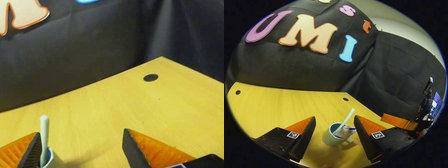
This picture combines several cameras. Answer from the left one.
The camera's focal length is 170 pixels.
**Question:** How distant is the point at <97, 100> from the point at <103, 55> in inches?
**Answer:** 9 in

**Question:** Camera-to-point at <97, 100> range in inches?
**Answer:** 19 in

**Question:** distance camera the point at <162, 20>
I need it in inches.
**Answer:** 26 in

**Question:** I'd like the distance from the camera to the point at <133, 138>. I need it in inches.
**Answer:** 5 in

